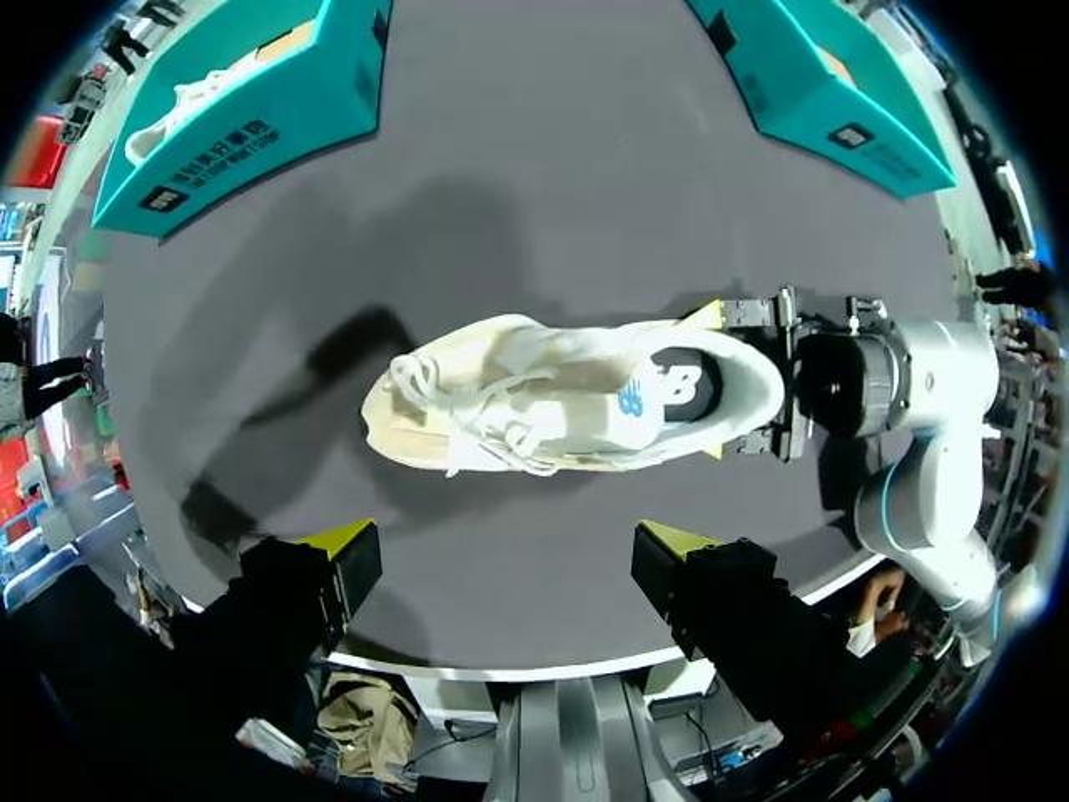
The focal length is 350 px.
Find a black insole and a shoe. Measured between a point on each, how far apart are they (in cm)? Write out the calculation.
Black insole: pixel (692, 380), depth ≈ 24.3 cm
Shoe: pixel (510, 393), depth ≈ 20.4 cm
Gap in the image plane ≈ 13.4 cm
Depth gap = 24.3 − 20.4 = 3.9 cm
Total distance = √(gap in the image plane² + depth gap²) = √(13.4² + 3.9²) = 14.0 cm
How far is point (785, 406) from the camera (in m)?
0.212
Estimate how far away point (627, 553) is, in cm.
31.6
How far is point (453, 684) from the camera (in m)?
0.638
